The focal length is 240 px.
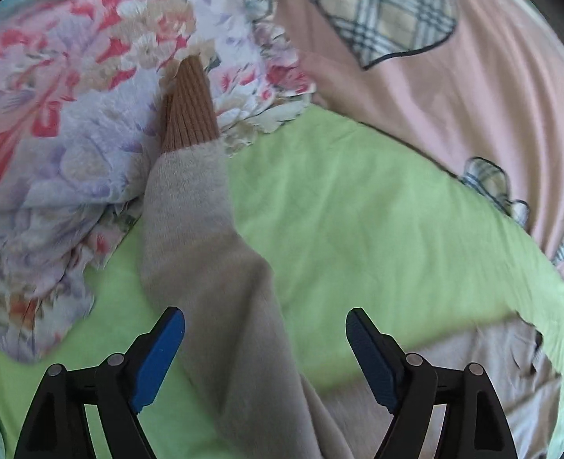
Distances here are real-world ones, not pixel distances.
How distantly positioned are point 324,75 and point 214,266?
0.27m

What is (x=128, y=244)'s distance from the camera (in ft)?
0.54

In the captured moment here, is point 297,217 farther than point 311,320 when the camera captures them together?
Yes

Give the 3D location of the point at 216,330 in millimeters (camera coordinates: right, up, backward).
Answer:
(-41, -64, -139)

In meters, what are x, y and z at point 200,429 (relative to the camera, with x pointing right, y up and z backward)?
(-0.050, -0.127, -0.107)

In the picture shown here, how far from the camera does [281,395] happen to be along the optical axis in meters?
0.11

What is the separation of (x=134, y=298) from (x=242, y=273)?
8.3cm

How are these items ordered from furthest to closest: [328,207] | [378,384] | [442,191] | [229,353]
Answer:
[442,191]
[328,207]
[229,353]
[378,384]

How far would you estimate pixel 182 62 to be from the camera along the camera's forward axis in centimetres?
13.4

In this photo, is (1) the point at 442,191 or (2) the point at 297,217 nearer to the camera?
(2) the point at 297,217

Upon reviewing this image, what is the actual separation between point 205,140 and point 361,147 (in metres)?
0.19

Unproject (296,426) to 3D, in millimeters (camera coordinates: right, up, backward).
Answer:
(10, -108, -100)

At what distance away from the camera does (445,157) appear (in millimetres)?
274

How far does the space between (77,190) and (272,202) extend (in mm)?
157

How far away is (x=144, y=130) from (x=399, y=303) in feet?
0.78

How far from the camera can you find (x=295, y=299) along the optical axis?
0.561 ft

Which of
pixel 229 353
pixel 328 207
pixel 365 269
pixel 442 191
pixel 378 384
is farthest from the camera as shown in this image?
pixel 442 191

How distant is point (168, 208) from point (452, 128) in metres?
0.34

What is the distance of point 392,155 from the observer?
27.2 centimetres

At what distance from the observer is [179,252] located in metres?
0.16

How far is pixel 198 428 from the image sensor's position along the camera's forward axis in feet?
0.35

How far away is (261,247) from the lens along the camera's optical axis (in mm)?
188

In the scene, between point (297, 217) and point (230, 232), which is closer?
point (230, 232)
